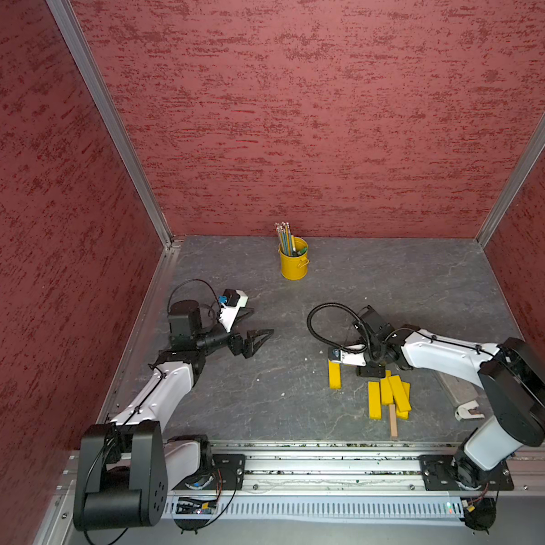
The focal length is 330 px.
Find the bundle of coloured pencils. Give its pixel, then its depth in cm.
(286, 240), 104.0 cm
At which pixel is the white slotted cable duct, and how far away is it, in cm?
(267, 506), 71.7 cm
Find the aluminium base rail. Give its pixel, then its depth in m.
(298, 468), 0.774 m
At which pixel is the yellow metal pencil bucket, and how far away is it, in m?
(293, 266), 1.061 m
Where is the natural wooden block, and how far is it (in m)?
(393, 413), 0.826 m
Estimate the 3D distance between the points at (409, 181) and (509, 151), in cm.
30.2
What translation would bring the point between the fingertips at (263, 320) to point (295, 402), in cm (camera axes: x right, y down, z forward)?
8.1, 21.7, 3.1
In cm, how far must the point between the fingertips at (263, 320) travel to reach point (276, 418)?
25.0
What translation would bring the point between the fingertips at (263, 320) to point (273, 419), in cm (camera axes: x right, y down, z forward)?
2.5, 25.1, 0.4
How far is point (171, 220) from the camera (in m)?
1.21
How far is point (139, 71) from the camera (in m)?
0.83
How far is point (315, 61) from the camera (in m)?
0.79
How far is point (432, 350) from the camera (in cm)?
58.9
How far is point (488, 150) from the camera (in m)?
0.99
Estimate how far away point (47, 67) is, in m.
0.70
